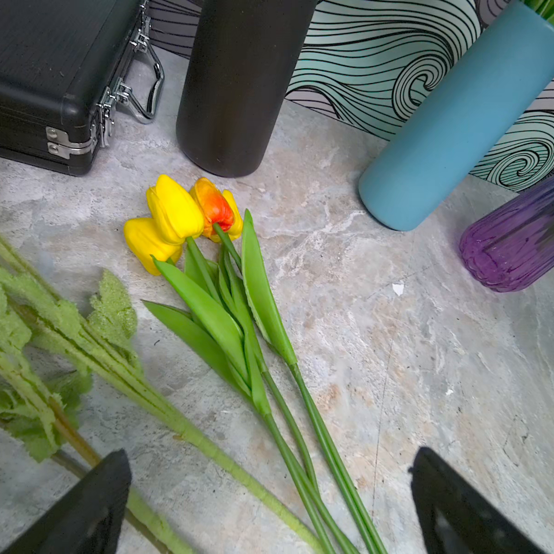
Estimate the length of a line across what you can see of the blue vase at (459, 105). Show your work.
Actual size ~ 8.3 cm
Opposite edges: (436, 86), (499, 140)
Size in pixels = sqrt((499 - 436)**2 + (140 - 86)**2) = 83 px
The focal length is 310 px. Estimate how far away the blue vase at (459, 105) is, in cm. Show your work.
Depth = focal length * actual size / size in pixels = 310 * 8.3 / 83 = 31.0 cm
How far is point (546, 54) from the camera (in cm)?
26.4
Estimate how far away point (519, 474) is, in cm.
29.6
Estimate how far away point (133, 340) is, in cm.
22.6
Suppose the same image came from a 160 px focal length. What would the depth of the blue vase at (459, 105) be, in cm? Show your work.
Depth = focal length * actual size / size in pixels = 160 * 8.3 / 83 = 16.0 cm
